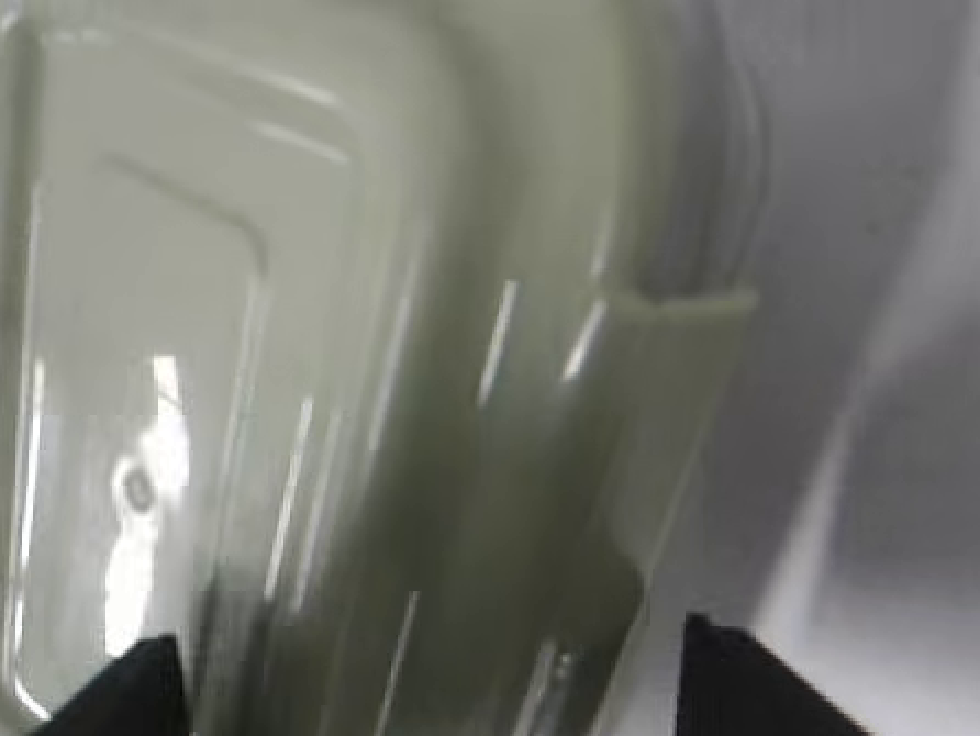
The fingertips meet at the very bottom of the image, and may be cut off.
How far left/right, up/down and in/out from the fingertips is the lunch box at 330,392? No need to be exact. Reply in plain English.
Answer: 0.01 meters to the left, 0.04 meters up and 0.00 meters forward from the fingertips.
